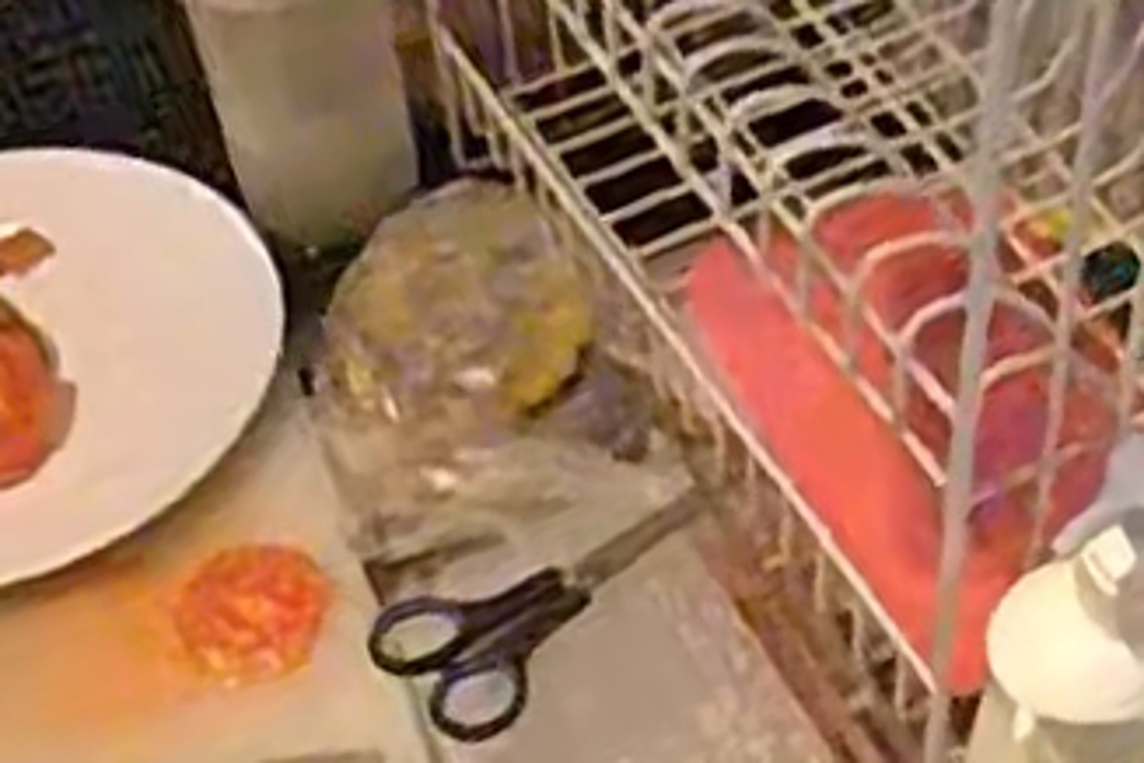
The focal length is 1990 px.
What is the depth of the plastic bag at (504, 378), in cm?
82.5
